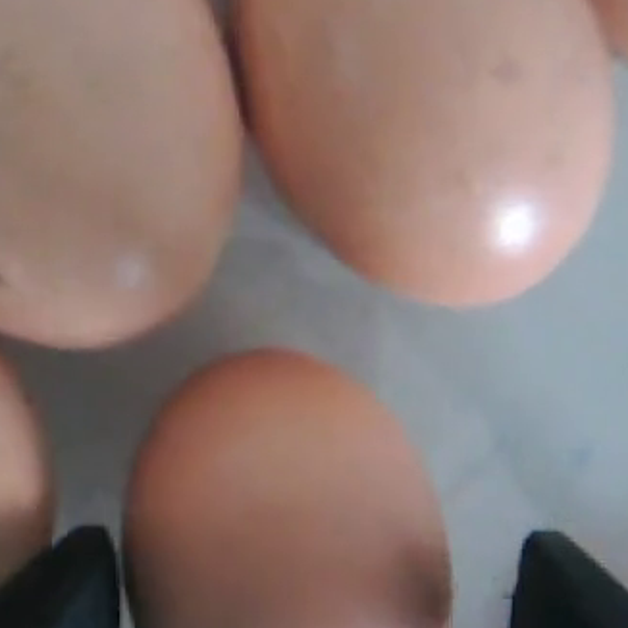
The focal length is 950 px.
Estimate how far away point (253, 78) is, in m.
0.11
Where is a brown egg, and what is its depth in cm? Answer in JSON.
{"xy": [287, 576], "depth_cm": 10.4}
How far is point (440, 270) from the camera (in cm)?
11.2
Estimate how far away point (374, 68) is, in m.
0.10
